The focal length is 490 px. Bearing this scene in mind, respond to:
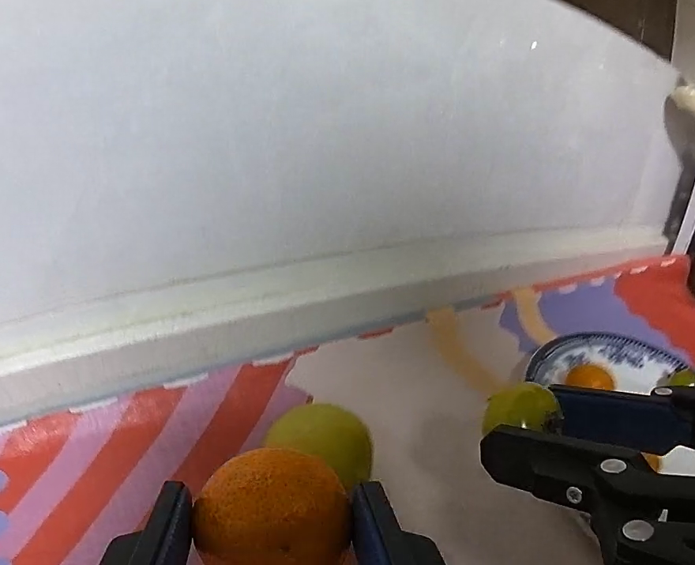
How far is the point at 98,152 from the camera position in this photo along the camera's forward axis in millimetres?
191

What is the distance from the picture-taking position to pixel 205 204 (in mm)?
231

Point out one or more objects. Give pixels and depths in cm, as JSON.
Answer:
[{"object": "orange", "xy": [272, 526], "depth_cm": 9.4}]

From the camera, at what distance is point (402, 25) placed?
0.775 ft

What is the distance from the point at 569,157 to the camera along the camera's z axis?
0.358 metres

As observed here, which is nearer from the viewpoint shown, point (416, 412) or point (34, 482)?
point (34, 482)

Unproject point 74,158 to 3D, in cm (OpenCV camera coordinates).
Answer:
(-11.6, -6.0, 18.6)

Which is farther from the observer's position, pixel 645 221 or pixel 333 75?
pixel 645 221

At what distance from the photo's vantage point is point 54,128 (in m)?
0.175

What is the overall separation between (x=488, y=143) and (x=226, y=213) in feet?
0.586

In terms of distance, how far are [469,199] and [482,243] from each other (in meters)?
0.042

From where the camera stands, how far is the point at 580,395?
0.498 feet

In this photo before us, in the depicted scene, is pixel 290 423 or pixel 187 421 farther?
pixel 187 421

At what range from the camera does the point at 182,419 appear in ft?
0.768

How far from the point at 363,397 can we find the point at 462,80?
19.7 cm

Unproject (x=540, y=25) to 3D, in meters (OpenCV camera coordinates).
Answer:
(0.135, -0.177, 0.279)

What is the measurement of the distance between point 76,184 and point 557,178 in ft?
1.109

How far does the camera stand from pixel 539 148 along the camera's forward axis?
1.097 feet
